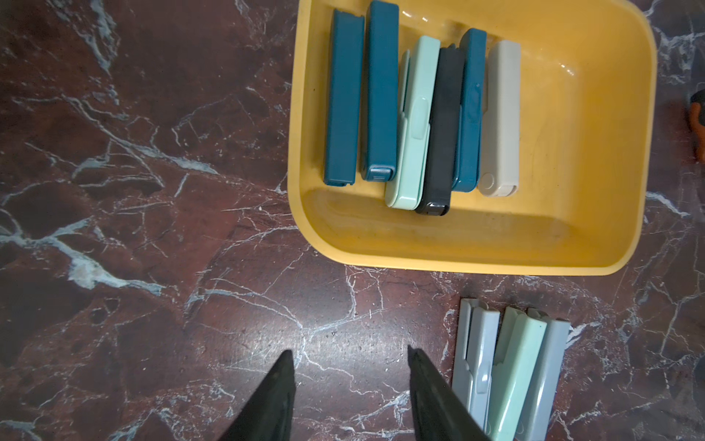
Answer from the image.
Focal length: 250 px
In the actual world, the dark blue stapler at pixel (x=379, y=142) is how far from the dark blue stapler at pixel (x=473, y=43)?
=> 13 cm
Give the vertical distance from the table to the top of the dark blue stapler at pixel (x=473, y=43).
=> 4 cm
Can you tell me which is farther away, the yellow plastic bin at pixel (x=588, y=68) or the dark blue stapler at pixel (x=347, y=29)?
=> the yellow plastic bin
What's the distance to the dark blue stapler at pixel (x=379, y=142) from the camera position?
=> 22 cm
